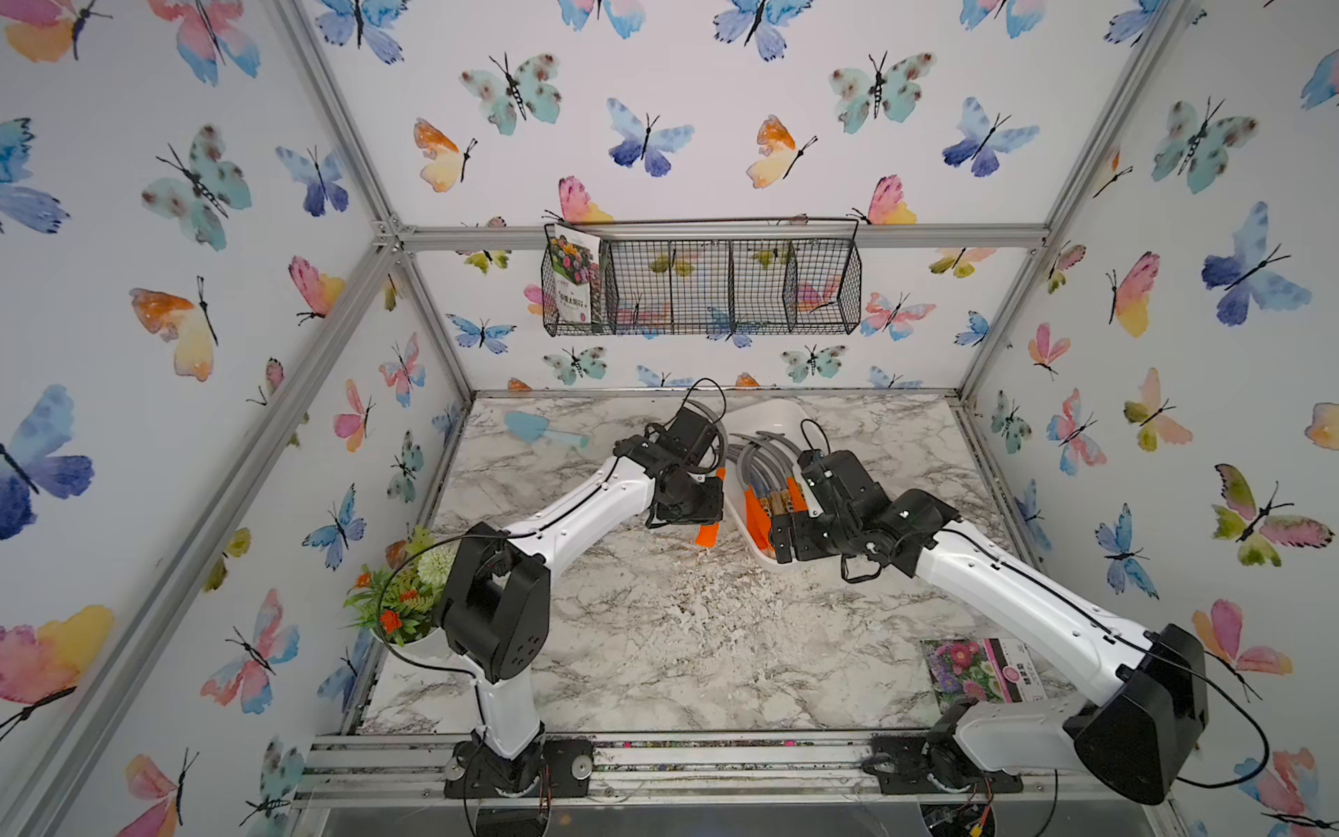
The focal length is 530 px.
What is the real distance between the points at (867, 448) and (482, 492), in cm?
81.0
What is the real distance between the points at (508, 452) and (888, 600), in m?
0.808
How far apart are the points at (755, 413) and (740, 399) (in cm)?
12.7
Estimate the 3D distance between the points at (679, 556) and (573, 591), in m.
0.198
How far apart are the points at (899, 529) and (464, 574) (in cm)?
42.7
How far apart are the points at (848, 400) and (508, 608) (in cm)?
96.1
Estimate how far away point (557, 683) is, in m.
0.832
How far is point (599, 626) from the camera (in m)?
0.888
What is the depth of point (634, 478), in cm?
59.8
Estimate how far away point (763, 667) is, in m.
0.848
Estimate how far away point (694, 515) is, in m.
0.782
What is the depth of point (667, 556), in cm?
97.1
